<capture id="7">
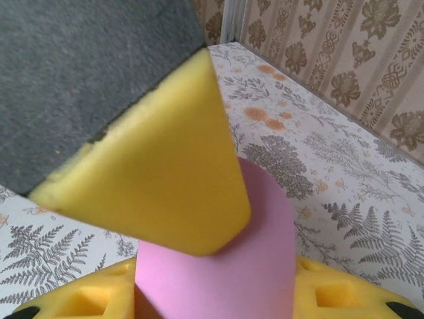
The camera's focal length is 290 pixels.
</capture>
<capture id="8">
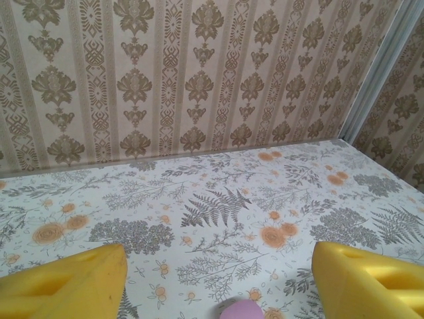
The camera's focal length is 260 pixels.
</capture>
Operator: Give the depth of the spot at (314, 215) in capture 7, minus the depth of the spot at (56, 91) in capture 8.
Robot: -10.5 centimeters
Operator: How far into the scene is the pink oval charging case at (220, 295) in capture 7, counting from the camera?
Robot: roughly 6.8 centimeters
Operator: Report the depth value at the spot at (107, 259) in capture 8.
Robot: roughly 7.9 centimeters
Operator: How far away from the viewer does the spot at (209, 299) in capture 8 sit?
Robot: roughly 35.1 centimeters
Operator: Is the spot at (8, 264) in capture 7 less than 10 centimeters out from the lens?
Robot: no
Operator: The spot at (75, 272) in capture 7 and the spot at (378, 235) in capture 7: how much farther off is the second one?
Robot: roughly 7.1 centimeters
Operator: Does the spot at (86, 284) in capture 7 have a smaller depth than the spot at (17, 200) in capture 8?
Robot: yes
